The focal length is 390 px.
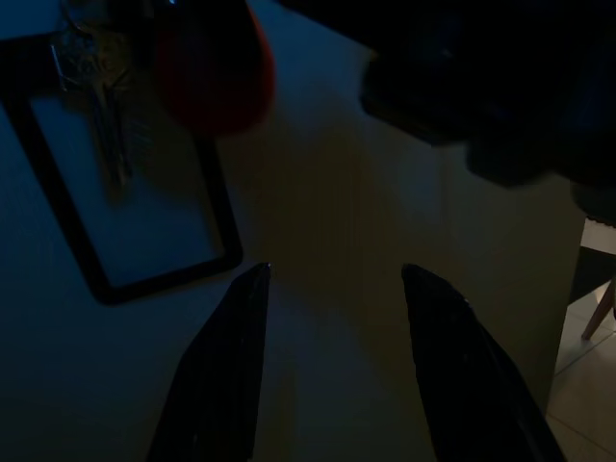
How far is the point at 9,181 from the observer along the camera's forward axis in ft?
0.509

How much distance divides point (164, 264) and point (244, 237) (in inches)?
1.63

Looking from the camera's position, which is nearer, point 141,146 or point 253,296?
point 253,296

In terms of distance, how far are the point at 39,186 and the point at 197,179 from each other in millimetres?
63

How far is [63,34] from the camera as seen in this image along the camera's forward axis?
145 millimetres

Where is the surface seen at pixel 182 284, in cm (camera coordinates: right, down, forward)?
(-6.4, 2.7, 19.5)

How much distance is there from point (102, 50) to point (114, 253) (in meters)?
0.085

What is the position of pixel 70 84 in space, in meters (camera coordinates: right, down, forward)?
(-0.093, -0.057, 0.152)

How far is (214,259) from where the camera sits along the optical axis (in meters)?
0.200

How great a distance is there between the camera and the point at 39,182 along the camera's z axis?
15.9 centimetres

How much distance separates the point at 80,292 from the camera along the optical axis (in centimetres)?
17.6

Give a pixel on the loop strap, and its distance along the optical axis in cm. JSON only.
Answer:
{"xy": [145, 284], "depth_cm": 18.7}

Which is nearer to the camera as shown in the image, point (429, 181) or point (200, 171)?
point (200, 171)

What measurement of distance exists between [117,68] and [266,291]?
0.373ft

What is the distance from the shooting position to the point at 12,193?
157 millimetres

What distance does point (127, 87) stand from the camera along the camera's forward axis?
15.8 centimetres

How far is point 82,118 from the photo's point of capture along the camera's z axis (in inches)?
6.19

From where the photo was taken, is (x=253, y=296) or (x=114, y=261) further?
(x=114, y=261)
